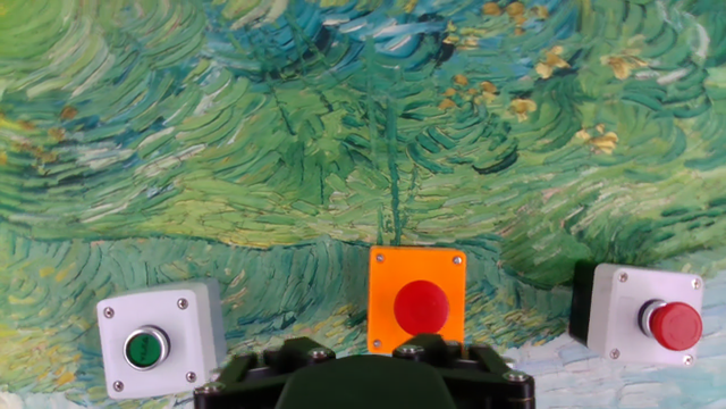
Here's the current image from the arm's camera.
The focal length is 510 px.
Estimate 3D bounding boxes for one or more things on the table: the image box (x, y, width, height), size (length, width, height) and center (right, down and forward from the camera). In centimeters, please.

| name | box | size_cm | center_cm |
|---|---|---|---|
| white box with red button | [571, 264, 132, 102] | [7.5, 7.2, 9.6] | [21.7, 8.5, 40.5] |

